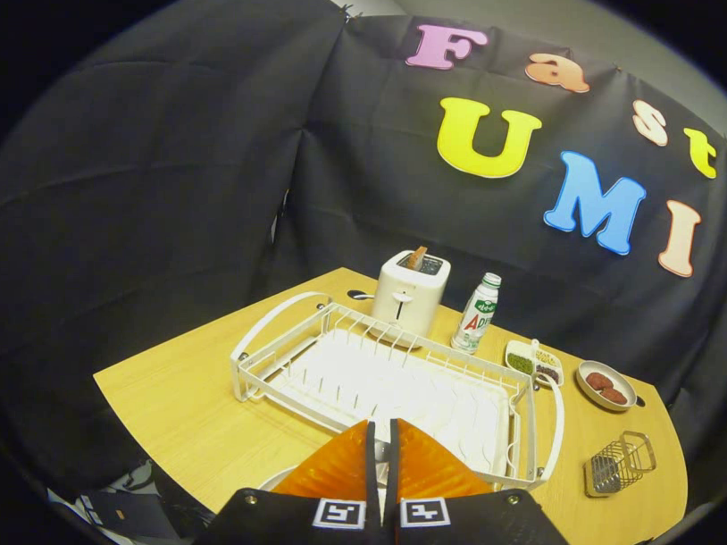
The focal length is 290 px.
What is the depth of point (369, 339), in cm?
55.0
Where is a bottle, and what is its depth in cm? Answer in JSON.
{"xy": [477, 313], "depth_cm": 55.0}
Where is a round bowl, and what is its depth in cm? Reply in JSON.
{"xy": [605, 386], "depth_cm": 56.0}
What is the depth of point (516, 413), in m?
0.42
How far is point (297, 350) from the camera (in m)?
0.47
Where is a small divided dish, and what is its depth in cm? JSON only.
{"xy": [538, 359], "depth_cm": 62.9}
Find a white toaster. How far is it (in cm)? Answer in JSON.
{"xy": [411, 292], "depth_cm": 50.9}
